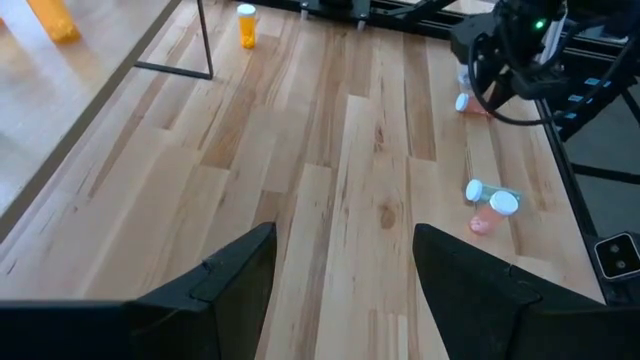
[request] A point one quarter of the way from the orange bottle at pixel column 63, row 23 toward the pink bottle at pixel column 501, row 208 lies on which side of the orange bottle at pixel column 63, row 23, left or right?
A) right B) left
[reply] A
[request] Would sliding the pink bottle at pixel column 501, row 208 leftward in the image start closing the horizontal gap to the orange bottle at pixel column 63, row 23?
A) yes B) no
[reply] A
